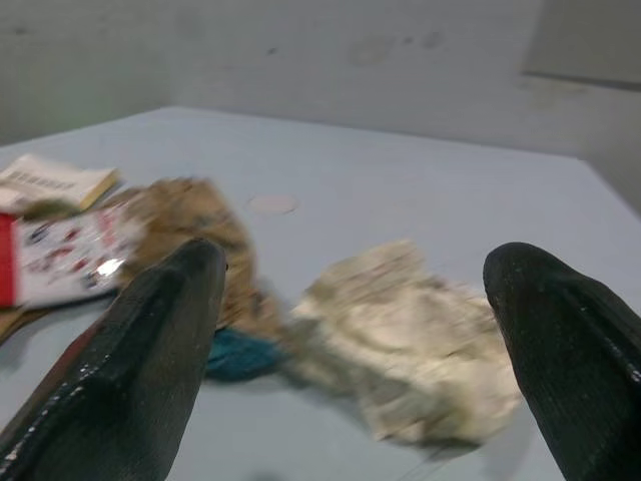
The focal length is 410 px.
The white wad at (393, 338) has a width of 110 millimetres.
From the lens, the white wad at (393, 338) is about 210 millimetres away.
